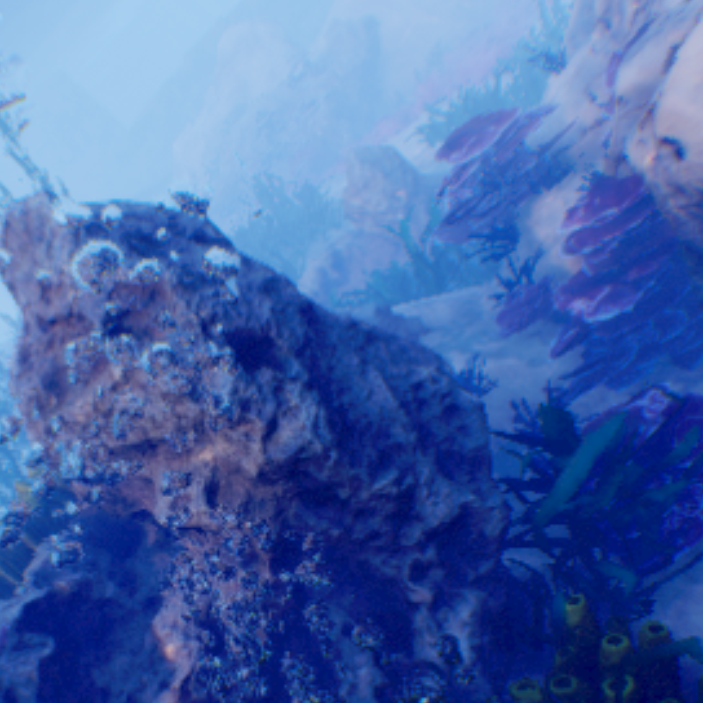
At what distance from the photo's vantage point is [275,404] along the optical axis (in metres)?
5.22

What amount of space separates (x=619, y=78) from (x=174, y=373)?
516 centimetres

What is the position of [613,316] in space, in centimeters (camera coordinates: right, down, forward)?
(231, -21, 831)

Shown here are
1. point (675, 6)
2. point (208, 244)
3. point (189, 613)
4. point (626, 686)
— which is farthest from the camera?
point (675, 6)

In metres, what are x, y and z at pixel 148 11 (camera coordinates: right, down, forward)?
(-17.64, -27.52, 74.70)

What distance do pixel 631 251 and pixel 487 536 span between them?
11.3 ft

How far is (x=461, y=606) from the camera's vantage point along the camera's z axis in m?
5.53

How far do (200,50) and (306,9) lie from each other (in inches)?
225

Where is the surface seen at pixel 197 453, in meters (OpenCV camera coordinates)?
(-1.03, 0.68, 5.37)

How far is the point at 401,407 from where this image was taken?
5.84 metres

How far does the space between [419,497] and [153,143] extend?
143 ft

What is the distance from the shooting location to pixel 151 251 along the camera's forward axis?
5849 millimetres

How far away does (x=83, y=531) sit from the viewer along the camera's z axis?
6915 mm

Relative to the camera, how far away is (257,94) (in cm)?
3604

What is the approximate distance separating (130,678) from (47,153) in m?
48.4

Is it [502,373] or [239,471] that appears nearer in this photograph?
[239,471]

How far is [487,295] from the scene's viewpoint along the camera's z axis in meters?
10.3

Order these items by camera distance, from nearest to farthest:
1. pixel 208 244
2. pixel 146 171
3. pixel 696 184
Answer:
pixel 208 244, pixel 696 184, pixel 146 171

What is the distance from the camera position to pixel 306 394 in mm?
5320

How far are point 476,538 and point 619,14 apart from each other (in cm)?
719

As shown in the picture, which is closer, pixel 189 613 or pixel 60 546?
pixel 189 613

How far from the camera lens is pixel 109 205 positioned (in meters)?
6.12

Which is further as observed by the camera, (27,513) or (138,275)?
(27,513)
